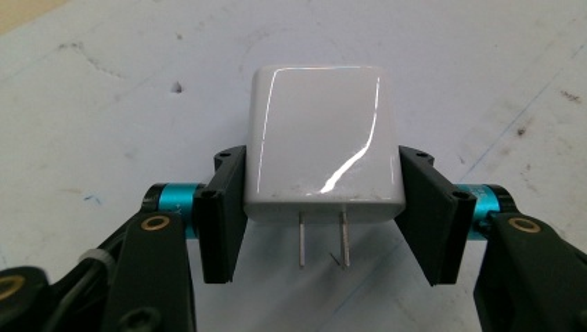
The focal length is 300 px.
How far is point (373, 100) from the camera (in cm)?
8.6
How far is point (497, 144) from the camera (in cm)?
12.2
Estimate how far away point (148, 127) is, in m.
0.13
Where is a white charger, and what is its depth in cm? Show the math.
Pixel: (323, 177)
Opposite edges: (247, 167), (399, 167)
Size in the image = 399 - 247 = 152 px
Physical size ≈ 4.1 cm
Distance = focal length · physical size / size in the image = 300 · 4.1 / 152 = 8.1 cm
